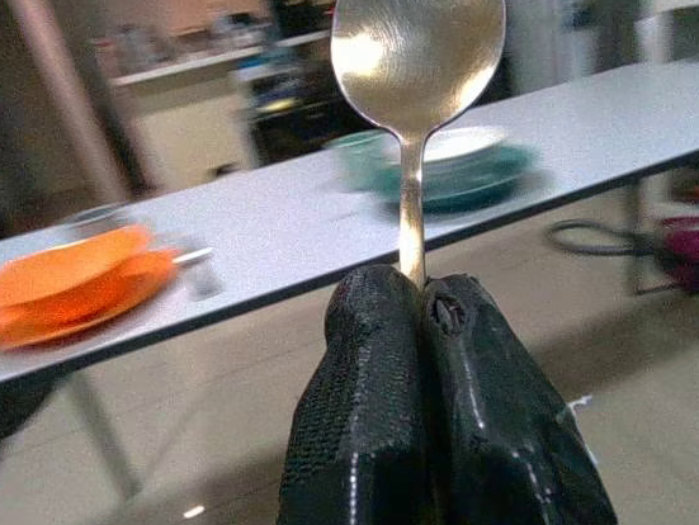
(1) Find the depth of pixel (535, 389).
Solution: 6.3 cm
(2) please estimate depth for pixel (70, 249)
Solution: 62.2 cm
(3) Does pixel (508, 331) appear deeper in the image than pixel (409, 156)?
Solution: Nope
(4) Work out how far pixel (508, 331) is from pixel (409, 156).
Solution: 6.7 cm
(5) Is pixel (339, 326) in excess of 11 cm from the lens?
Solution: Nope
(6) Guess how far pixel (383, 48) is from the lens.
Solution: 12.6 cm
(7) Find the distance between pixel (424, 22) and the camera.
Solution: 12.3 cm
